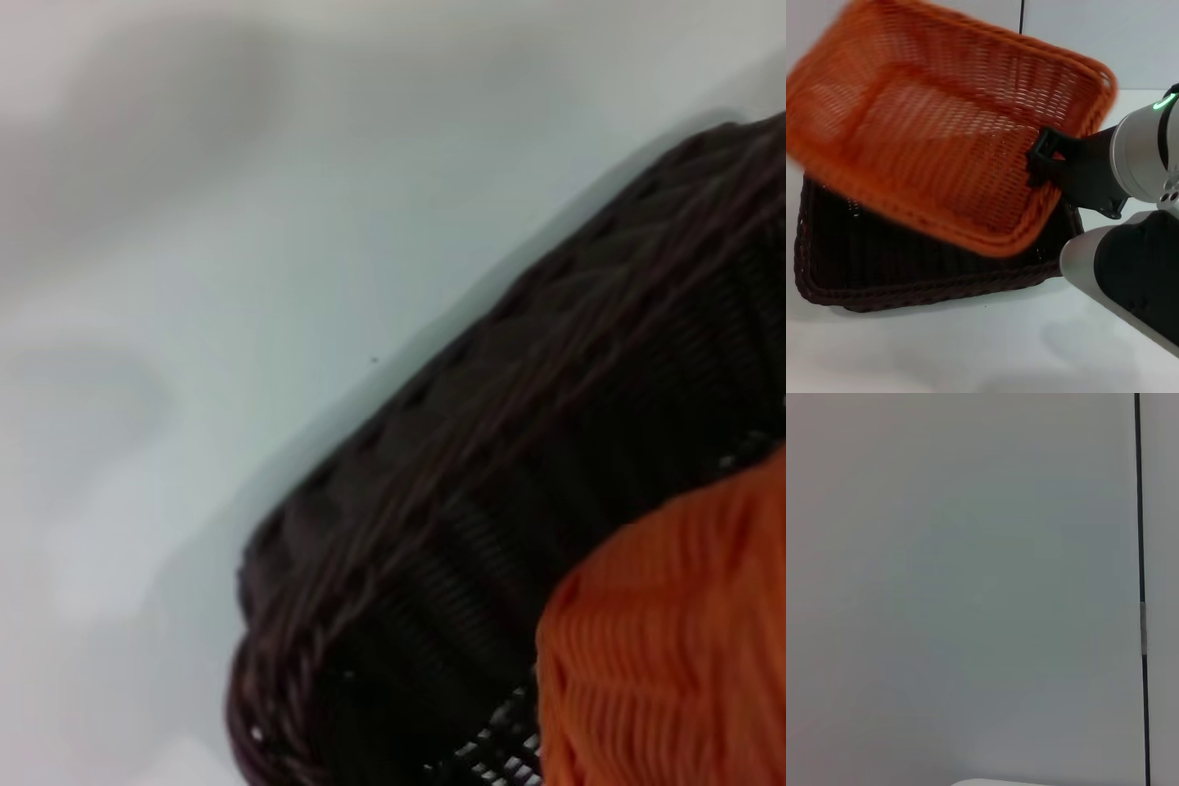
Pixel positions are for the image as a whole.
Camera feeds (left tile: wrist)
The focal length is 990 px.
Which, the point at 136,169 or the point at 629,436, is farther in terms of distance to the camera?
the point at 629,436

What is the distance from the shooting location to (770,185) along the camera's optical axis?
0.271 m

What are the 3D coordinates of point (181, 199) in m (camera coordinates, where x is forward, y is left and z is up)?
(0.283, 0.059, 0.054)

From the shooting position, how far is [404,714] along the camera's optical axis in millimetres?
362

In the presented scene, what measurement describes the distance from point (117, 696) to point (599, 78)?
258 millimetres

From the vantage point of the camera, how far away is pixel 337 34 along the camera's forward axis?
290 mm

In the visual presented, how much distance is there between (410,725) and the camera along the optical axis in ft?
1.197

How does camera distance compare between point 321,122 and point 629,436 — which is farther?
point 629,436

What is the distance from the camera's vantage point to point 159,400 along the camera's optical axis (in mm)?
298

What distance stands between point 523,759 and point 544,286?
19.3 cm

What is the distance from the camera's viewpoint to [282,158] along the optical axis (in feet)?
0.962

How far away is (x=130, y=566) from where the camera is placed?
0.310 meters

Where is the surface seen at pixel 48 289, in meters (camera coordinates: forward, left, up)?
(0.274, 0.092, 0.028)

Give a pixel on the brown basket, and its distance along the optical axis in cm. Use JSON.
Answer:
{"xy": [574, 459], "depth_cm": 36.2}

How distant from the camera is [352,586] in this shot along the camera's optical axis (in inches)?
9.22

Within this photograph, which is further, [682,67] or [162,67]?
[682,67]

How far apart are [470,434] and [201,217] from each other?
0.336ft

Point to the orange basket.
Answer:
[753,623]

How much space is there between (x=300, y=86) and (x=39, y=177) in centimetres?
7.7
